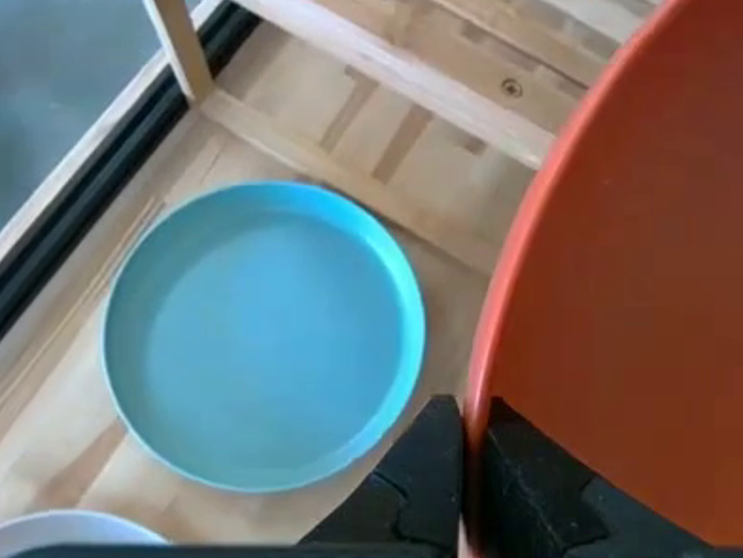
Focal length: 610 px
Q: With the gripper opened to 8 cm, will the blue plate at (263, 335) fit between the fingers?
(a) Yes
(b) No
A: b
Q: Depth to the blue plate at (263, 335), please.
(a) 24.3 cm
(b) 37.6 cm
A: b
